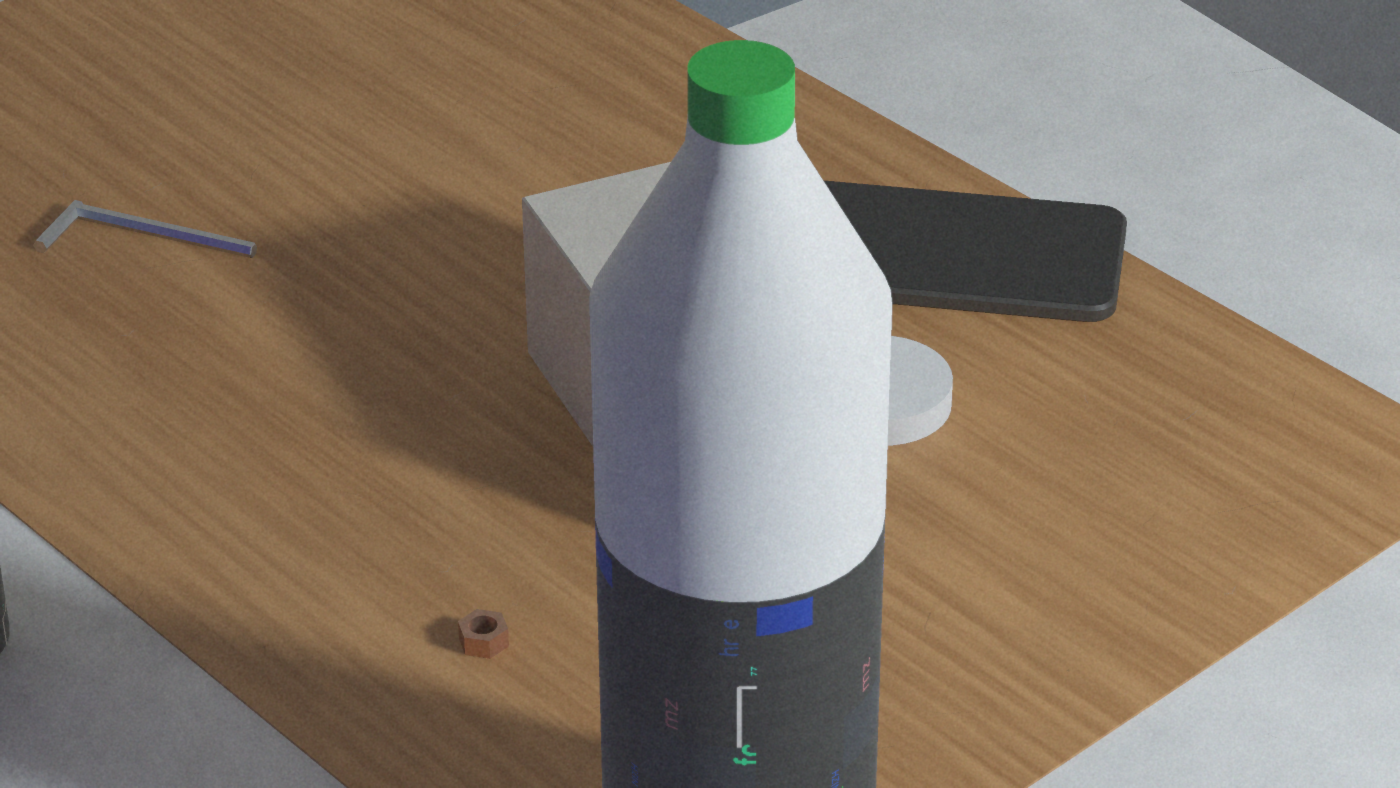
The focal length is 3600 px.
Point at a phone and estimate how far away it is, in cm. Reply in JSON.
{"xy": [990, 250], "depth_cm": 146.7}
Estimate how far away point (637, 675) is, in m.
1.092
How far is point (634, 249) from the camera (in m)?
1.027
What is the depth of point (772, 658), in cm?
107.2
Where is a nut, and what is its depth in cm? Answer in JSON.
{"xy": [483, 633], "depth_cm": 128.6}
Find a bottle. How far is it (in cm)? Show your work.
Pixel: (740, 458)
Opposite edges: (592, 414), (887, 414)
Span in the image = 887 - 592 = 295 px
Physical span ~ 8.6 cm
Distance from the camera = focal length * physical span / span in the image = 3600 * 8.6 / 295 = 104.9 cm
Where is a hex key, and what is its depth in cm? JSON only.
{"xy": [141, 227], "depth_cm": 149.1}
